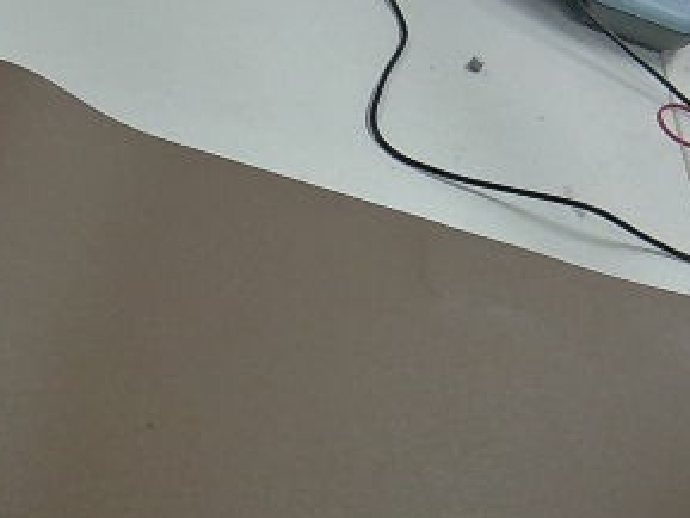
Prompt: Of the spot at pixel (297, 211) and the spot at pixel (211, 44), which is a longer way from the camera?
(1) the spot at pixel (297, 211)
(2) the spot at pixel (211, 44)
Response: (2) the spot at pixel (211, 44)

Prompt: Of the spot at pixel (459, 301) and the spot at pixel (22, 440), which is a longer way from the camera?
(1) the spot at pixel (459, 301)
(2) the spot at pixel (22, 440)
Response: (1) the spot at pixel (459, 301)

Prompt: Of the spot at pixel (588, 504) and the spot at pixel (471, 251), which is a longer way from the camera?
(1) the spot at pixel (588, 504)
(2) the spot at pixel (471, 251)
Response: (2) the spot at pixel (471, 251)

Prompt: What depth does the camera see the spot at pixel (287, 352) at?
(1) 16.3 cm
(2) 33.1 cm
Response: (2) 33.1 cm

